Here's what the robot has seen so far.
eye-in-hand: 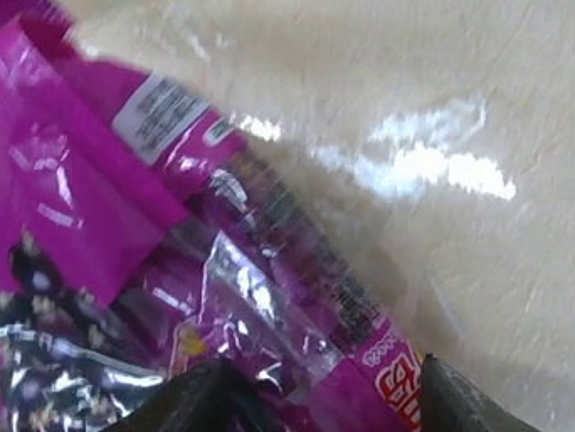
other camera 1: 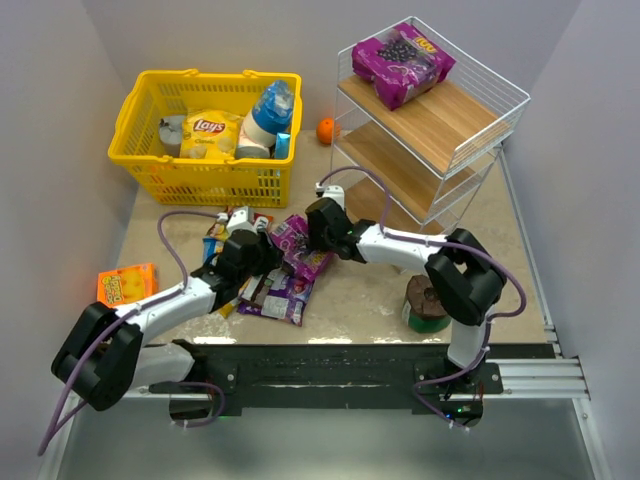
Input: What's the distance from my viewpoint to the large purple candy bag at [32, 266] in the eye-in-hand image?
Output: Depth: 5.5 inches.
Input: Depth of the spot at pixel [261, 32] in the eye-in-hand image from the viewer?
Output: Somewhere near 7.7 inches.
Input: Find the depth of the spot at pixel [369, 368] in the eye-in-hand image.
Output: Maybe 5.4 inches.
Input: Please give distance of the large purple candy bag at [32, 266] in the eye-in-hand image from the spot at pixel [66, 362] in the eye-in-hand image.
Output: Best guess: 0.8 inches.
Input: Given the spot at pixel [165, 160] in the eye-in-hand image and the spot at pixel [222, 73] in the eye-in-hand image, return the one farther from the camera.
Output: The spot at pixel [222, 73] in the eye-in-hand image is further.
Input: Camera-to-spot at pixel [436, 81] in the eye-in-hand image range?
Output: About 7.3 inches from the camera.
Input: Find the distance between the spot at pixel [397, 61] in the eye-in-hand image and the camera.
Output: It's roughly 7.4 inches from the lens.
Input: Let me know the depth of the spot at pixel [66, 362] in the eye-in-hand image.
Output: Around 5.6 inches.
